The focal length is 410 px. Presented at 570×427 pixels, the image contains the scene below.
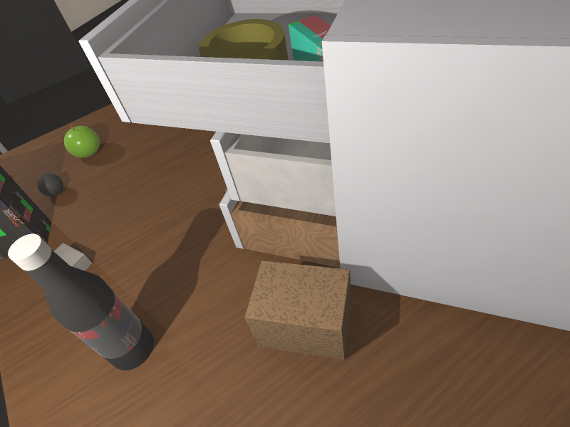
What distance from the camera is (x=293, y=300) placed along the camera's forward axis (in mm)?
463

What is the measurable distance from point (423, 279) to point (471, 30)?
0.298 m

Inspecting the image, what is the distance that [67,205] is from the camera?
0.754 metres

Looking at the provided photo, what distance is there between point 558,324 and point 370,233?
0.810ft

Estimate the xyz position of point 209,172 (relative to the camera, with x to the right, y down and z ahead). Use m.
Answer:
(-0.140, -0.076, 0.756)

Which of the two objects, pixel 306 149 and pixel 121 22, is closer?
pixel 121 22

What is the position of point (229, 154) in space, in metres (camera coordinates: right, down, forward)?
(-0.064, -0.067, 0.463)

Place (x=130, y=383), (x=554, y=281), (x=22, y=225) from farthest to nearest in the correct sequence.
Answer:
(x=22, y=225) → (x=130, y=383) → (x=554, y=281)

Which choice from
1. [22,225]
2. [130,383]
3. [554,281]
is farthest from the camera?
[22,225]

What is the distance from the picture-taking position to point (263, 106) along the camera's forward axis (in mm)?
393

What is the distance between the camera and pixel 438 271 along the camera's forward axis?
47.3 cm

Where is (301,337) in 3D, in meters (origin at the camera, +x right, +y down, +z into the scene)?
(0.018, 0.143, 0.469)

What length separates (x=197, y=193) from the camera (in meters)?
0.724

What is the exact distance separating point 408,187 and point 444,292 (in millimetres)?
183

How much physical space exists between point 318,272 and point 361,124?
0.653 feet

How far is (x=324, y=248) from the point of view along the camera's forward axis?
543 millimetres

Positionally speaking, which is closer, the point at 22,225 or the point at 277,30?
the point at 277,30

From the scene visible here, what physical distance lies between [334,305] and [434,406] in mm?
155

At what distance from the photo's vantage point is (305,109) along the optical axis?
0.379 metres

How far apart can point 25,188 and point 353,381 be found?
72.4 centimetres

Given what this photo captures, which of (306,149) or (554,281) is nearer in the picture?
(554,281)

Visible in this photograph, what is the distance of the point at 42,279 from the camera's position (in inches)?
15.27

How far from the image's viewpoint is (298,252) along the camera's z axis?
0.574 meters
